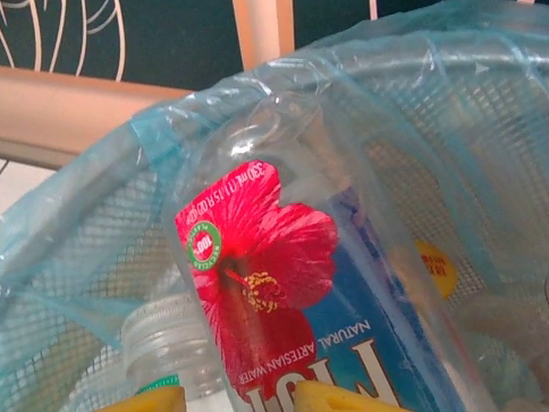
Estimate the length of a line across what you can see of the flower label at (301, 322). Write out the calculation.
Real size ≈ 4.4 cm
Opposite edges: (224, 360), (395, 276)
Apparent size = √((395 - 224)² + (360 - 276)²) = 191 px
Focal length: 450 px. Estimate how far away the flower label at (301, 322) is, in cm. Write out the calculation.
Depth = focal length · real size / apparent size = 450 · 4.4 / 191 = 10.4 cm
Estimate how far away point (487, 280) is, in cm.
18.0
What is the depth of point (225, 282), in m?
0.107
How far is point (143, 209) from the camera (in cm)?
14.1
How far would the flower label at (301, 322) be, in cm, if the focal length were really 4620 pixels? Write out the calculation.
Depth = focal length · real size / apparent size = 4620 · 4.4 / 191 = 106.4 cm
